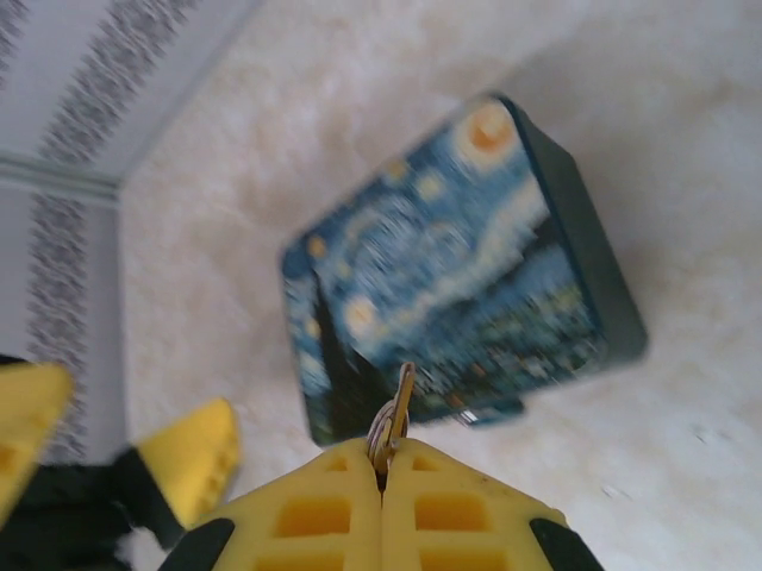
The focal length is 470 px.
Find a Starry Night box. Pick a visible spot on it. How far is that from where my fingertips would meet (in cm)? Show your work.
Where the fingertips would meet: pixel (384, 467), depth ≈ 9.3 cm
Starry Night box: pixel (467, 264), depth ≈ 20.7 cm
Ahead = object depth − fingertip depth = 20.7 − 9.3 = 11.4 cm
Right of the fingertips ≈ 3.7 cm
Down from the fingertips ≈ -4.7 cm
Distance = √(ahead² + right² + down²) = √(11.4² + 3.7² + (-4.7)²) = 12.9 cm
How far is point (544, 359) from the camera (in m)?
0.180
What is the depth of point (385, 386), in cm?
23.3
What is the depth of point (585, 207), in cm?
22.5
